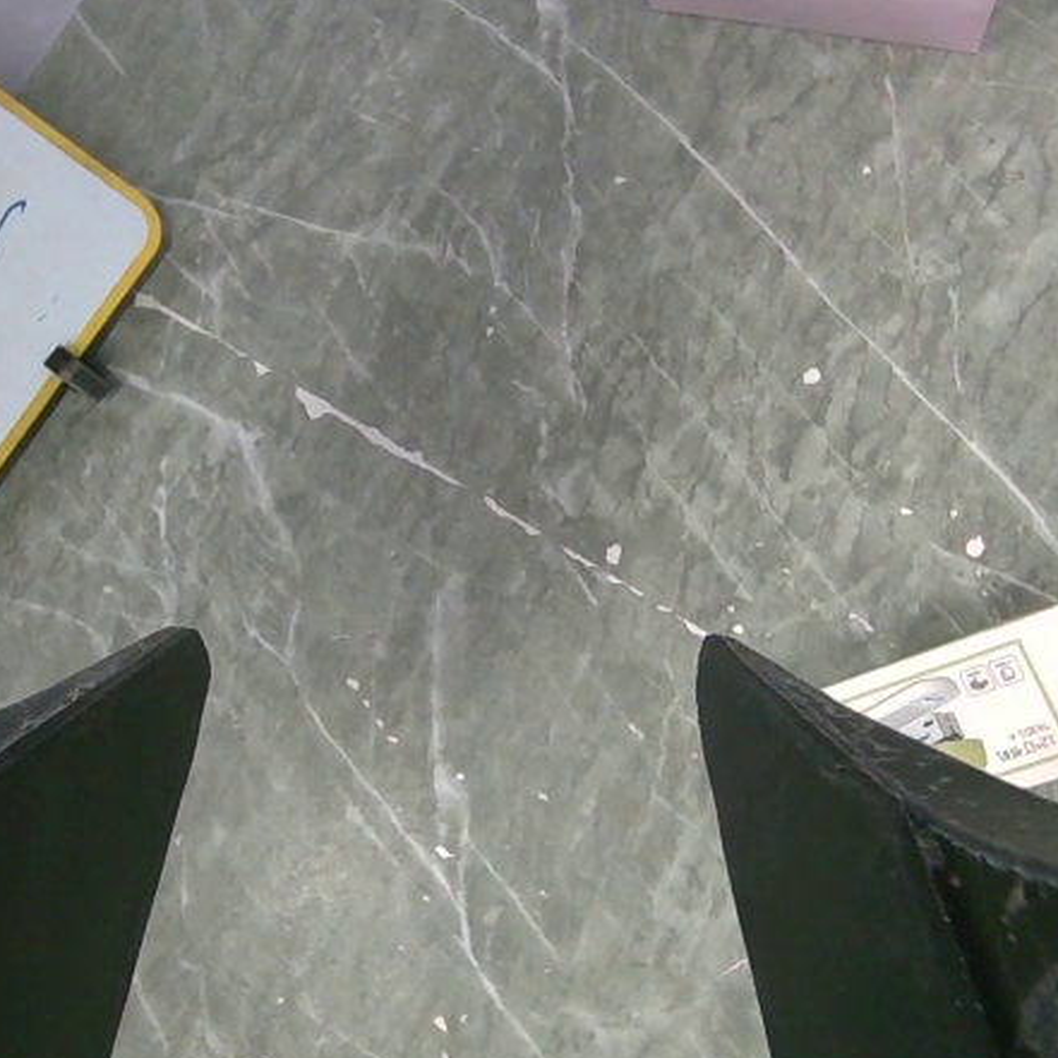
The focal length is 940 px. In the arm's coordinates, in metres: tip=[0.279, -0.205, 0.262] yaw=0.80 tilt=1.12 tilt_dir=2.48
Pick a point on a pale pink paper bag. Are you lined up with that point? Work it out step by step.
Pale pink paper bag: at (900, 1)
Where the gripper would land if lowered vertically: (643, 727)
Gap right in the picture: about 0.123 m
Gap up in the picture: about 0.298 m
Picture right, in the arm's axes = (cos(yaw), sin(yaw)) = (cos(0.80), sin(0.80)) = (0.697, 0.717)
Picture up, in the arm's axes = (-sin(yaw), cos(yaw)) = (-0.717, 0.697)
Move = gap right * picture right + gap up * picture up = 0.123 * (0.697, 0.717) + 0.298 * (-0.717, 0.697) = (-0.128, 0.296) m
Target = tip + move = (0.279, -0.205) + (-0.128, 0.296) = (0.151, 0.091) m
Distance to move = sqrt((-0.128)^2 + 0.296^2) = 0.322 m
Lined up (within 0.02 m)? 0.322 >= 0.02, so no
